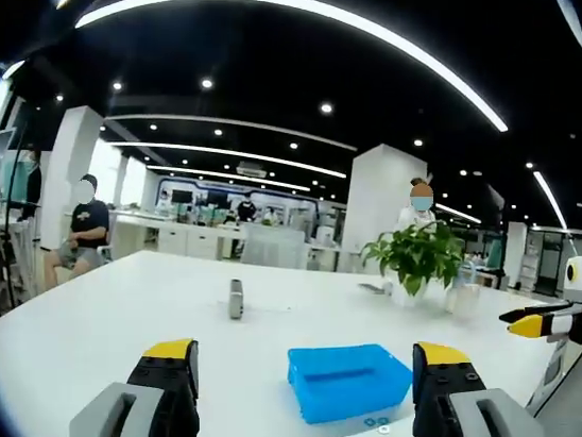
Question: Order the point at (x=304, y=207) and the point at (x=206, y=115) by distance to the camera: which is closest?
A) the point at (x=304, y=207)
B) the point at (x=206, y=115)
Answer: B

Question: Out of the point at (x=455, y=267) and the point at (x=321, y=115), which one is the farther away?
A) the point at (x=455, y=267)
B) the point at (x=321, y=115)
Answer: B

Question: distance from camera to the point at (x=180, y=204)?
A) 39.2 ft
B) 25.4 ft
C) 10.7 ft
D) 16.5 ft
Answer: D

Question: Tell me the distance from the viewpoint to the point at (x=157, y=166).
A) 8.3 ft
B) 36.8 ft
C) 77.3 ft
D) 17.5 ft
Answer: D

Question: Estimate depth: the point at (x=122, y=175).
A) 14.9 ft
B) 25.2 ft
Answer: A

